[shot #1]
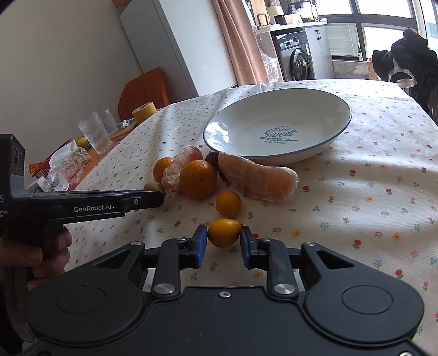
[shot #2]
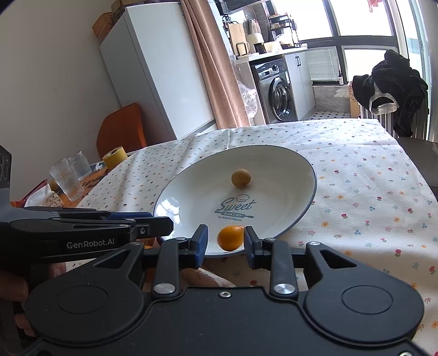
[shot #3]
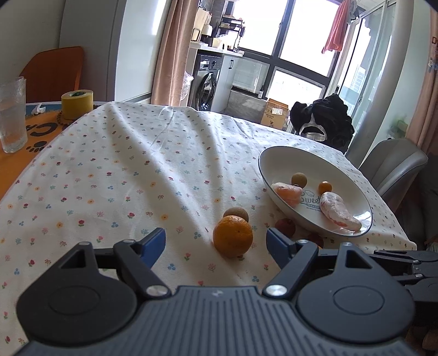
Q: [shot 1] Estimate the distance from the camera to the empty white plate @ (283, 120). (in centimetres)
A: 29.9
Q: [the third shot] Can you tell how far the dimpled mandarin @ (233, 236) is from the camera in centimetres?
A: 17.7
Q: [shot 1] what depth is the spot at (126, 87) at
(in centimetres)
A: 121.1
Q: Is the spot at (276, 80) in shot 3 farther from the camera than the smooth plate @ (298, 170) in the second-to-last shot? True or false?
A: True
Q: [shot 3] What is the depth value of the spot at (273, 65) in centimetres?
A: 232.2
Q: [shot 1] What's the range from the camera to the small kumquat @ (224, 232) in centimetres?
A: 13.1
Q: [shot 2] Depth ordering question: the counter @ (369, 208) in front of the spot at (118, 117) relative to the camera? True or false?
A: True
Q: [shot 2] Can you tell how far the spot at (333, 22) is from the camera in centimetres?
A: 162.3
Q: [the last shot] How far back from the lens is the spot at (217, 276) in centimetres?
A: 16.9
